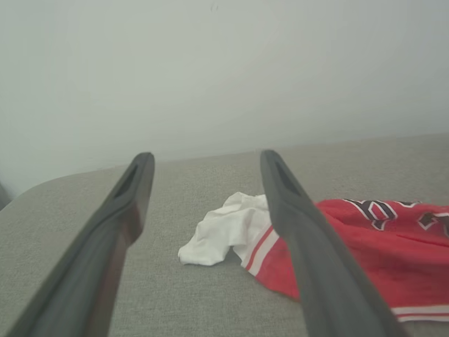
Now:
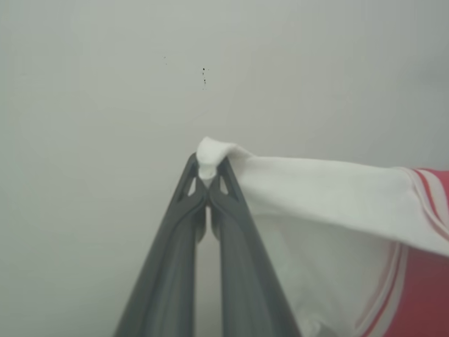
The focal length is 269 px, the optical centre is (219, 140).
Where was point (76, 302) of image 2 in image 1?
[121, 123]
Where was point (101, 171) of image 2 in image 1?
out of view
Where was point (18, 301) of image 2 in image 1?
[71, 118]
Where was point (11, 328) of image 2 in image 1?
[69, 143]
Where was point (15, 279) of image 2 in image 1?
[65, 96]
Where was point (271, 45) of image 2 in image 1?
out of view
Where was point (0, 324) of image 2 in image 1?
[59, 139]
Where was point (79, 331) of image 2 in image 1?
[126, 151]
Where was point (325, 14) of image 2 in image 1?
out of view
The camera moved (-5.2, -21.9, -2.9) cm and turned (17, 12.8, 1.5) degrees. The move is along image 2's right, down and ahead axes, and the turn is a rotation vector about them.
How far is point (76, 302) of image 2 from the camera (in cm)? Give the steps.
Match in image 1: (121, 123)
Lens distortion: too large to triangulate
Depth by eye ≈ 59.8 cm
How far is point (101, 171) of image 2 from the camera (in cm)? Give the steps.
Match in image 1: out of view, so can't triangulate
Depth by eye ≈ 57.8 cm
